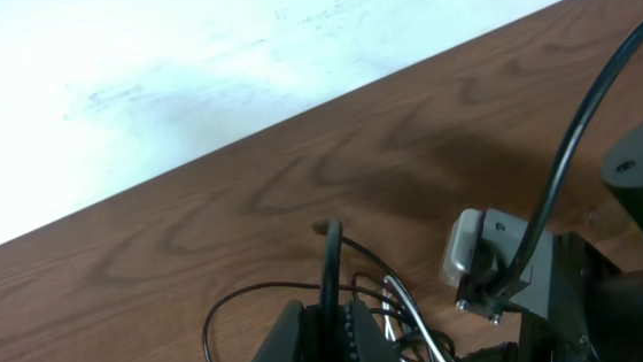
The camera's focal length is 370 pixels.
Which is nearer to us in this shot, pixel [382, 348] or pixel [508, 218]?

Pixel [382, 348].

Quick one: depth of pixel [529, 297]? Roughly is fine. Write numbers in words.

Nineteen centimetres.

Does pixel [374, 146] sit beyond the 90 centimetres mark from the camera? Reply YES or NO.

NO.

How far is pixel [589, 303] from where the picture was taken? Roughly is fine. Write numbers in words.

Twenty centimetres.

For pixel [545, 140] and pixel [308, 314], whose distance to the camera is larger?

Pixel [545, 140].

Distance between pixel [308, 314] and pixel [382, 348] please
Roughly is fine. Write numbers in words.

Two centimetres.

